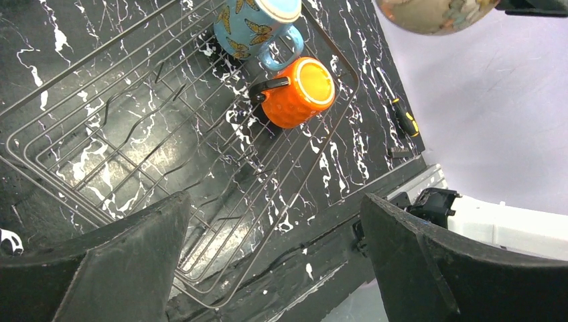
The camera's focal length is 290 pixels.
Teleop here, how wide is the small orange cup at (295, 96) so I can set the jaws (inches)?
3.0 inches
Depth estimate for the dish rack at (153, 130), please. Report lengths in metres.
0.387 metres
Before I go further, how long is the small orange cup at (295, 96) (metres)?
0.115 metres
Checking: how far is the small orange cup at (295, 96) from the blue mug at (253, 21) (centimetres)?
11.1 centimetres
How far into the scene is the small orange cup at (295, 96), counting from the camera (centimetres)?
40.7 centimetres
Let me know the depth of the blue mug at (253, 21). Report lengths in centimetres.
37.6 centimetres
